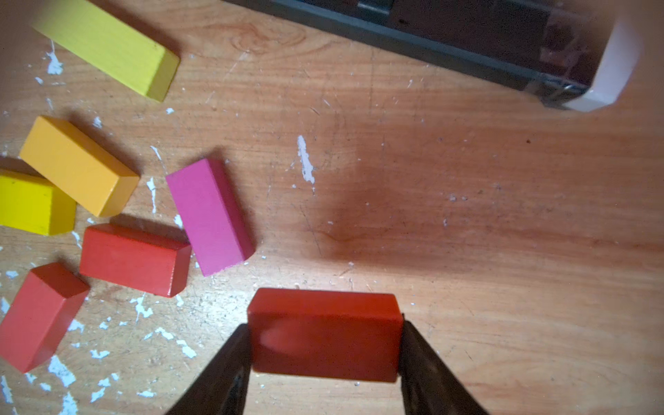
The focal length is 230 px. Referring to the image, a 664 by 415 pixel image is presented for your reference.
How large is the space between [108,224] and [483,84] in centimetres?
24.5

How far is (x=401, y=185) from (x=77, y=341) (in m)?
0.246

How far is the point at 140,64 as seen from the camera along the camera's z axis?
0.132 metres

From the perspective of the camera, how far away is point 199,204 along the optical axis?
0.444 ft

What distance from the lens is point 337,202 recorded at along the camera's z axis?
0.145 meters

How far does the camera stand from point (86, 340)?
0.165 m

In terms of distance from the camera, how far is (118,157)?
15.2cm

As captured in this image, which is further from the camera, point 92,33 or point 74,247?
point 74,247

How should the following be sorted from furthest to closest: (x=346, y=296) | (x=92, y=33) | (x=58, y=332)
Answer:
(x=58, y=332) → (x=92, y=33) → (x=346, y=296)

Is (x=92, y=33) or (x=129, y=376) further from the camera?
(x=129, y=376)

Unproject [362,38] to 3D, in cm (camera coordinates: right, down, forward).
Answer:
(2.1, -8.7, 13.3)

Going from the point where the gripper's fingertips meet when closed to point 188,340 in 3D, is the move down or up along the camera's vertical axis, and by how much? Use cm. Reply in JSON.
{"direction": "down", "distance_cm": 3.7}

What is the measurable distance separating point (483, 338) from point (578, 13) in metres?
0.170

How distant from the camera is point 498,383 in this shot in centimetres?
14.5

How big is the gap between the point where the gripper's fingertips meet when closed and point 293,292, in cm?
2.1

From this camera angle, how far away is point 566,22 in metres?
0.116

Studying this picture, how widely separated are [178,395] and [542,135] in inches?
11.02

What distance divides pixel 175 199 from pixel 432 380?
0.146 metres

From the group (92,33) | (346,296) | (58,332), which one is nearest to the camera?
(346,296)

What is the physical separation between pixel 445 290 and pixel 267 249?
0.114m

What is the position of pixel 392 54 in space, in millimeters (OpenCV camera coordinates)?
(39, -82, 138)

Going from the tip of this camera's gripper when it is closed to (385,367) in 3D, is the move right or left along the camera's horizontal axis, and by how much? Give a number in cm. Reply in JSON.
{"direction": "right", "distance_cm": 2.3}

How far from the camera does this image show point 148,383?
0.535 ft

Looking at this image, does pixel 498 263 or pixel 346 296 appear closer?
pixel 346 296

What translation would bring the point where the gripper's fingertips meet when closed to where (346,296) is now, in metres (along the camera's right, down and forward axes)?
(0.008, -0.014, 0.002)

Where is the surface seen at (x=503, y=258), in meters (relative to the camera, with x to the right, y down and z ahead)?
(0.107, 0.031, 0.140)

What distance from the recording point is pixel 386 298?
0.097m
